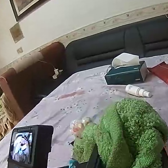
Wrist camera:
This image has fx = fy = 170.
(1) Judging from the image, how far is the surface at (8, 58) from the surface at (25, 91)?
Solution: about 1.76 m
(2) What's the depth to the dark sofa seen at (144, 34)?
Solution: about 1.52 m
(3) What's the camera's distance to the green fluffy cloth seen at (130, 135)?
Solution: about 0.10 m
(4) What's the camera depth reading for the red pouch seen at (167, 73)?
Solution: about 0.53 m
(5) Depth to the surface at (25, 91), please.
Solution: about 1.83 m
(6) how far away is the surface at (3, 135) from the red pouch seen at (167, 73)
Solution: about 2.55 m
(7) Roughly how far is the green fluffy cloth seen at (130, 135) from the dark sofa seen at (144, 34) in the actual scene?
Solution: about 1.61 m
